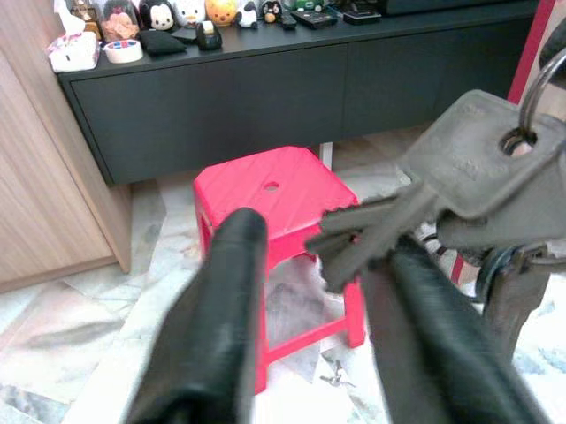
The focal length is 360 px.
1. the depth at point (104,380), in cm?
86.8 centimetres
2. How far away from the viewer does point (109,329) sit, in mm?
972 millimetres
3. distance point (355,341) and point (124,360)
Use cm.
58.5 centimetres
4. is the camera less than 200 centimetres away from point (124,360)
yep
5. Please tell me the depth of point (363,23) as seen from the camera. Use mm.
1139 millimetres
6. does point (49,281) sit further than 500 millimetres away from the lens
yep
